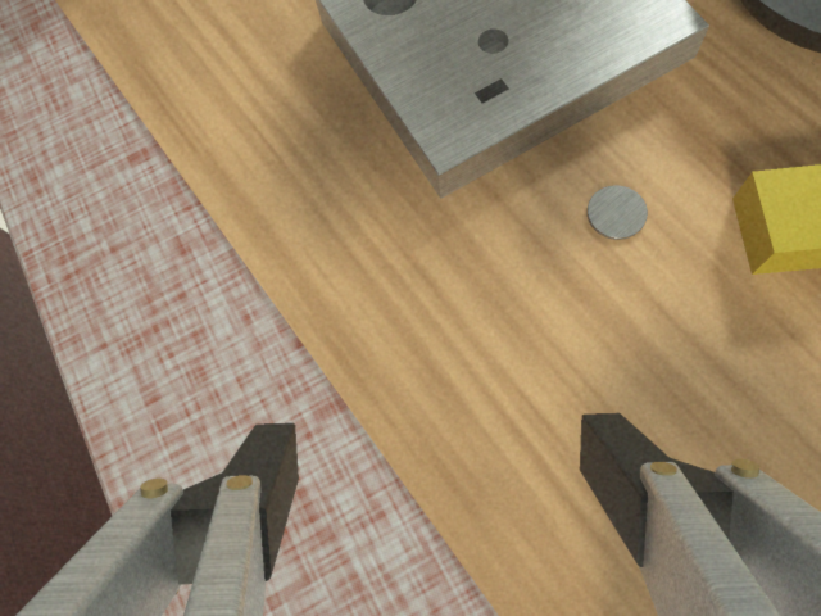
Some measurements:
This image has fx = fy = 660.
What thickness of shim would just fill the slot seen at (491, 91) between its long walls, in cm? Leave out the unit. 0.6
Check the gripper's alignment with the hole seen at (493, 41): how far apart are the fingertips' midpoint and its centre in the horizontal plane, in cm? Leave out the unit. 16.4
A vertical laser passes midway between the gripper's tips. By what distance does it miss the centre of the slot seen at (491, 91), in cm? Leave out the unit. 14.1
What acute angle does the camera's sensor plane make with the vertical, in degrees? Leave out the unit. 70
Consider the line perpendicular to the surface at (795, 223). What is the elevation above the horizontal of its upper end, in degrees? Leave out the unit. 90
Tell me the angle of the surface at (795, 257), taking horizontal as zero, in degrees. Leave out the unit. 90
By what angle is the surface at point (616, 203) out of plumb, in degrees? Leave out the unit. 90
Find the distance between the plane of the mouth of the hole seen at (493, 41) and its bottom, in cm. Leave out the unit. 0.6
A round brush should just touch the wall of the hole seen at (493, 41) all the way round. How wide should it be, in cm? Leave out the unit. 1.2
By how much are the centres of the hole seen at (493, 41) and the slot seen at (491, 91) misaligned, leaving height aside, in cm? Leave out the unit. 2.3
